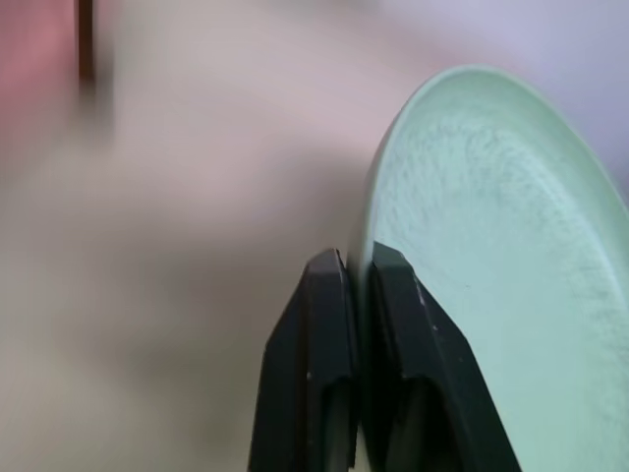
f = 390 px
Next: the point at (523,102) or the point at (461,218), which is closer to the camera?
It looks like the point at (461,218) is nearer.
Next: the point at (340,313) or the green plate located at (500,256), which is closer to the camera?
It looks like the point at (340,313) is nearer.
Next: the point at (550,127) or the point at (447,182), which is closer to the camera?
It looks like the point at (447,182) is nearer.
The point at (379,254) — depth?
About 3.2 inches from the camera.
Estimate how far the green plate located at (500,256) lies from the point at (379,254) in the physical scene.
I get 3.8 inches.
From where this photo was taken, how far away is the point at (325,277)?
2.9 inches.
